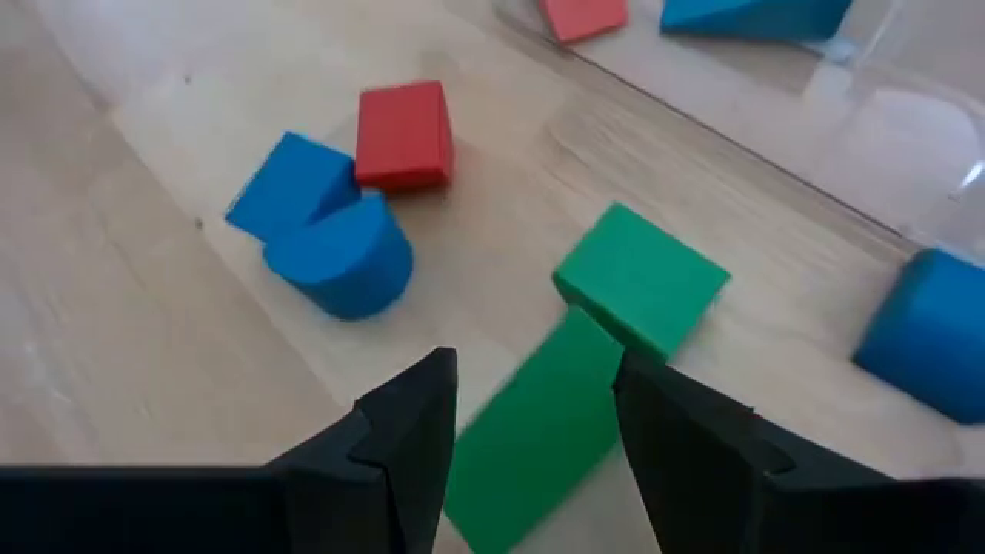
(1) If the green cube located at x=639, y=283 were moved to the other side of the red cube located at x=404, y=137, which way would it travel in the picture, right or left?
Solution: left
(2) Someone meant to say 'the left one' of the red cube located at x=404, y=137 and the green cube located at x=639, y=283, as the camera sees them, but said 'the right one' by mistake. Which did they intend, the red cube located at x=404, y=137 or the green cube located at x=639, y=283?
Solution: the red cube
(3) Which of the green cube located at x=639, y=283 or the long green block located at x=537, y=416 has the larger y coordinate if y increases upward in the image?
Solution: the green cube
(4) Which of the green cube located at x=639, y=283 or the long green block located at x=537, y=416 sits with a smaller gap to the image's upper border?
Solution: the green cube
